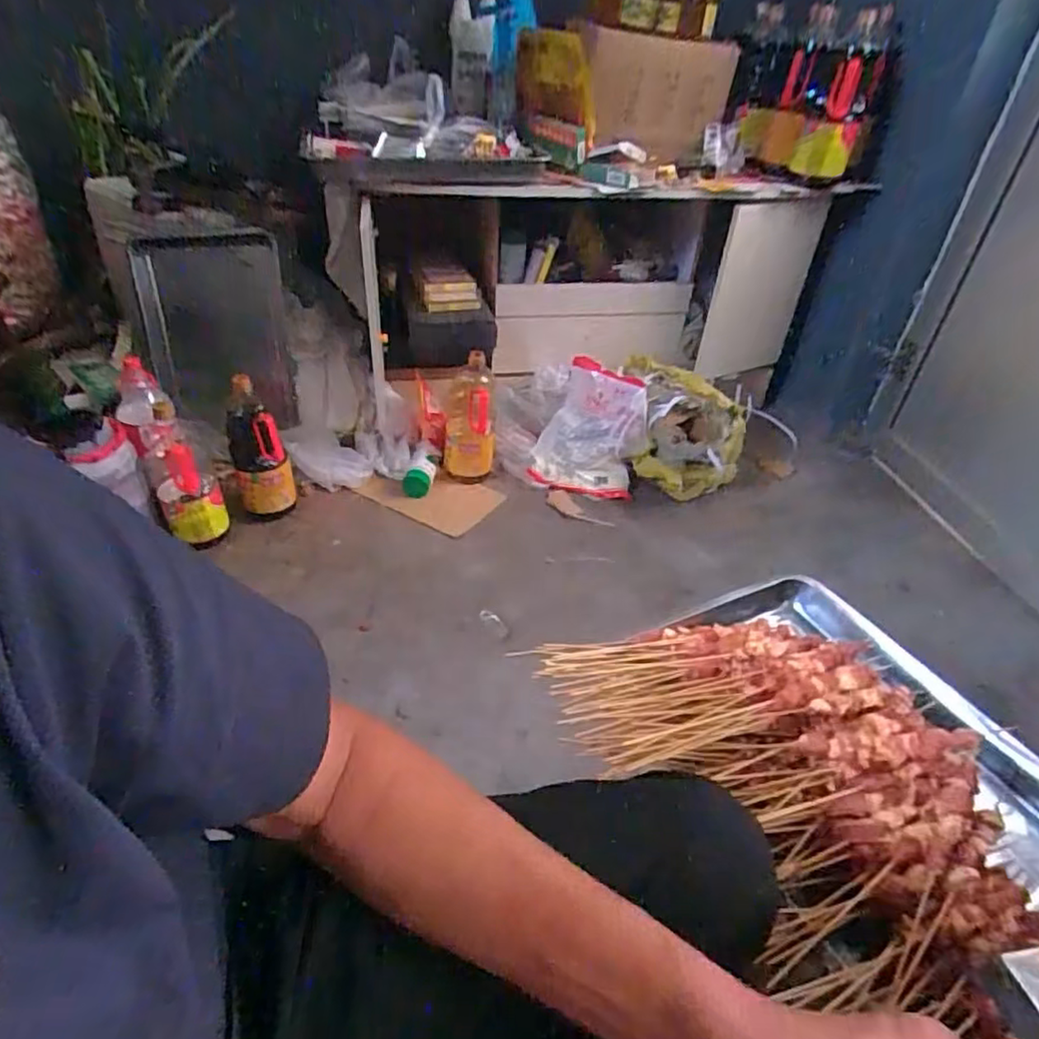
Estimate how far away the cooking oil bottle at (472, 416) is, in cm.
141.2
